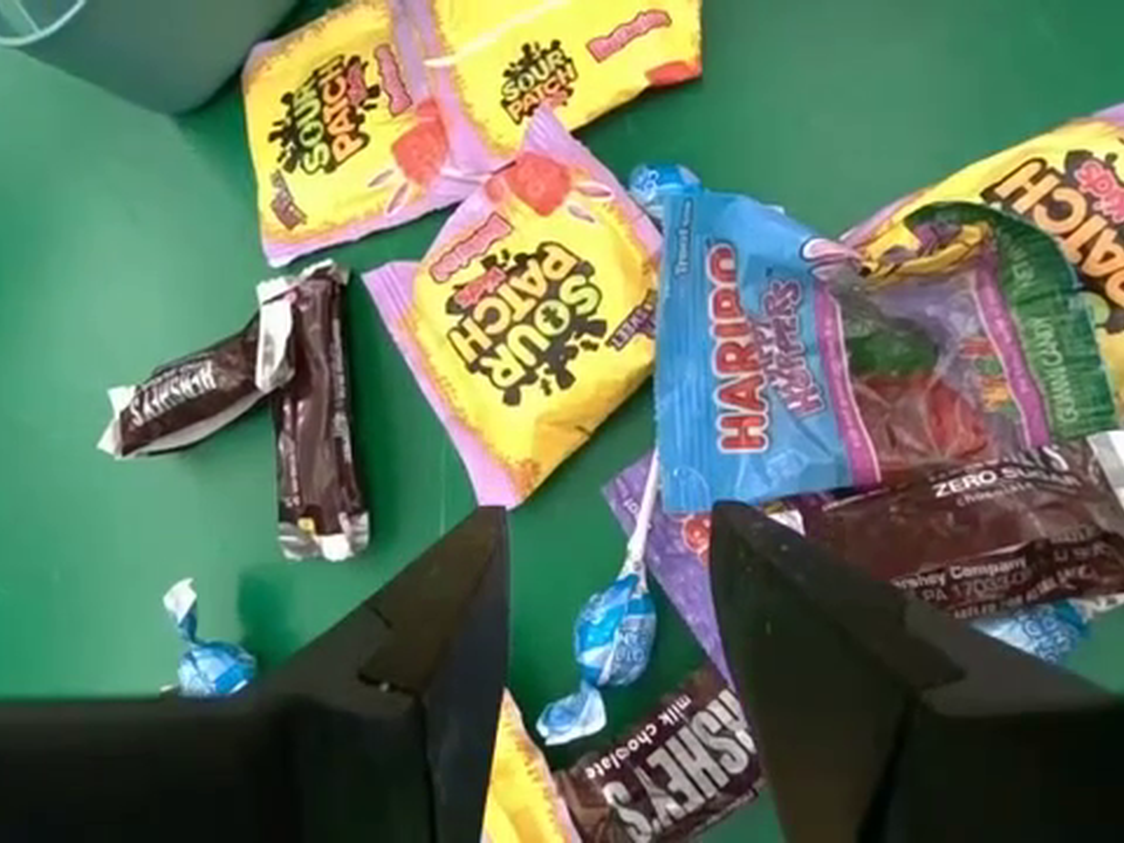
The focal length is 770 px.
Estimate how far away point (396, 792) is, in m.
0.049
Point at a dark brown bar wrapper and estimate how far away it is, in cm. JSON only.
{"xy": [324, 511], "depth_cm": 21.2}
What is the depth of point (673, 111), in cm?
21.2
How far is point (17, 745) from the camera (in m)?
0.035
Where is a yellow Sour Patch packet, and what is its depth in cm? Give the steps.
Pixel: (521, 307)
Edges: (431, 401), (635, 208)
Apparent size = √((635 - 431)² + (401 - 208)²) = 281 px
Real size ≈ 7.3 cm
Depth = focal length × real size / apparent size = 770 × 7.3 / 281 = 20.0 cm
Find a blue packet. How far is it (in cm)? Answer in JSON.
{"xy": [218, 666], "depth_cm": 21.3}
